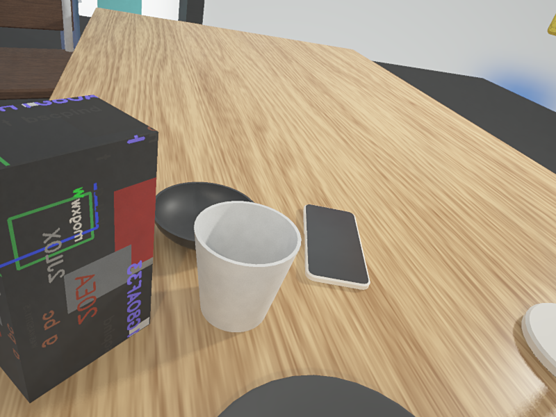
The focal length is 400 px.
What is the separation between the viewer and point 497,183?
791 mm

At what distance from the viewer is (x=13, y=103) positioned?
6.814 ft

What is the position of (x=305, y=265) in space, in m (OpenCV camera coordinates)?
(0.031, 0.065, 0.454)

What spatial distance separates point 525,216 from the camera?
68.8 cm

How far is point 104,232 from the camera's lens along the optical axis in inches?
10.19

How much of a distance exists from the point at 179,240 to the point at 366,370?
21.7cm

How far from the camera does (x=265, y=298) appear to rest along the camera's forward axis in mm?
341

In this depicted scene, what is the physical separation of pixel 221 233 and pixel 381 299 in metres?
0.191

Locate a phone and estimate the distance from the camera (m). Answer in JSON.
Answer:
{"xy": [333, 248], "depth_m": 0.486}

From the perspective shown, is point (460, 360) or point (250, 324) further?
point (460, 360)

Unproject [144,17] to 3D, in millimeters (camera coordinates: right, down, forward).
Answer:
(-477, -683, 1445)

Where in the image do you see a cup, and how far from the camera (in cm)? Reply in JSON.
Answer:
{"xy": [245, 241], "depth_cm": 39.2}

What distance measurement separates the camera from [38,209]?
214 mm

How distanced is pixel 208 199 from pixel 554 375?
414mm

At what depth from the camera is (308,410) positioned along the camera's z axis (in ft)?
0.984

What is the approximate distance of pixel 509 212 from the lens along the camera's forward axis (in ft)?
2.261

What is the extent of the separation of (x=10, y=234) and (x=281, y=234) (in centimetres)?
21.7

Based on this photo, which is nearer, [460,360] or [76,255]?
[76,255]

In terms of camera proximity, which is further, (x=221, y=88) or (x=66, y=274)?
(x=221, y=88)
